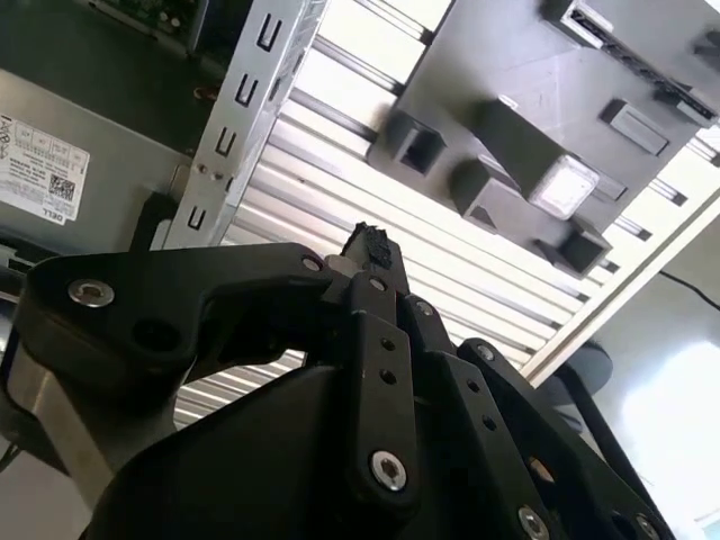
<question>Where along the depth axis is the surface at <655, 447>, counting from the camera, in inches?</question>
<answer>The distance from the camera to the surface at <655, 447> is 73.7 inches.</answer>
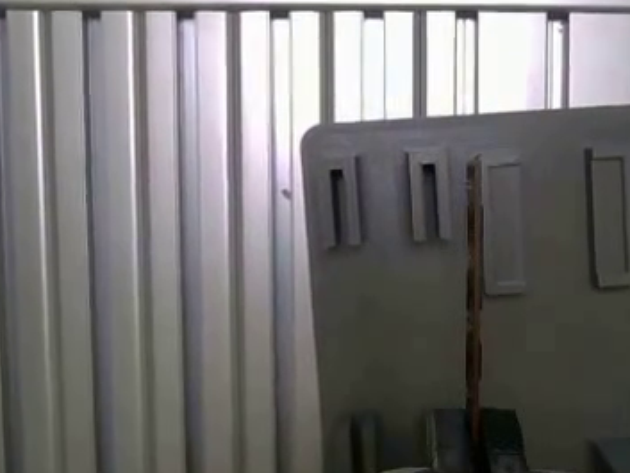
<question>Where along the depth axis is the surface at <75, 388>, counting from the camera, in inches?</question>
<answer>The distance from the camera to the surface at <75, 388> is 12.8 inches.</answer>
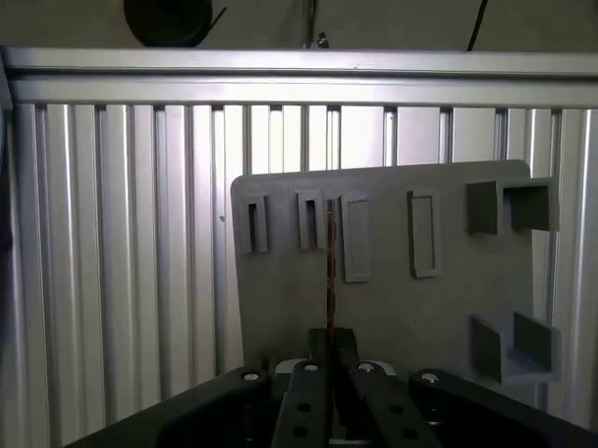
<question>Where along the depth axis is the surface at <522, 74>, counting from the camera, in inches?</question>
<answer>The distance from the camera to the surface at <522, 74> is 10.0 inches.</answer>
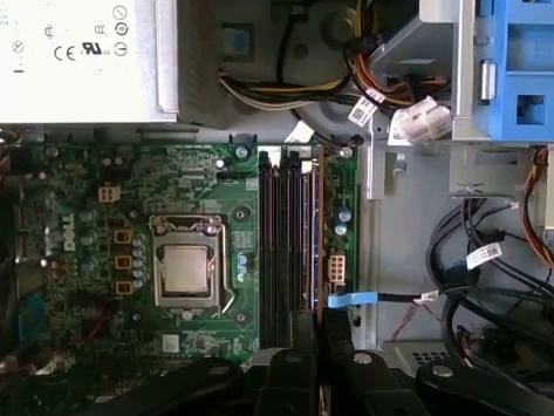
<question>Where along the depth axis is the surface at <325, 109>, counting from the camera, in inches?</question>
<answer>The distance from the camera to the surface at <325, 109> is 12.9 inches.</answer>
